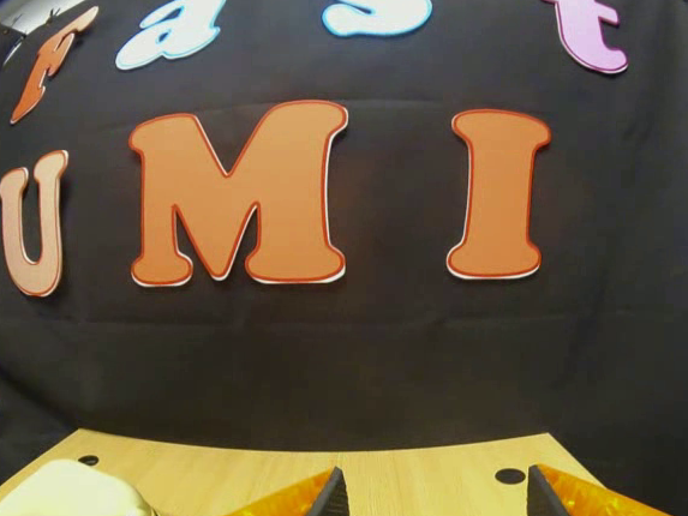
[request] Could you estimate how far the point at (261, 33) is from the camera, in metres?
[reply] 0.543 metres
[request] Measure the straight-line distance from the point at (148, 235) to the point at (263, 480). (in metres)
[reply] 0.503 metres
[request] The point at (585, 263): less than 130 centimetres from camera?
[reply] Yes
